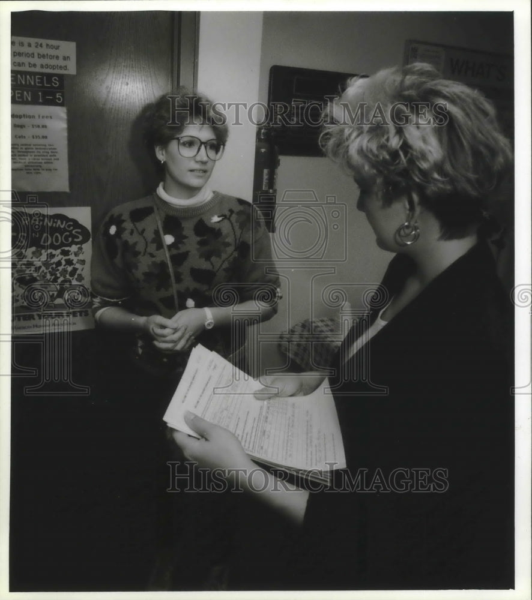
> Give the depth of the black eyeglasses at column 196, row 145 relative to the camera. Give it in m. Tell me briefly.
About 2.19 m.
> The floral patterned sweater closer than 1.7 m to the lens?
nope
> Give an estimate of the distance between the black eyeglasses at column 196, row 145 and the woman with eyeglasses at column 171, row 300. Give it in m. Answer in a sentence.
That's roughly 0.39 m.
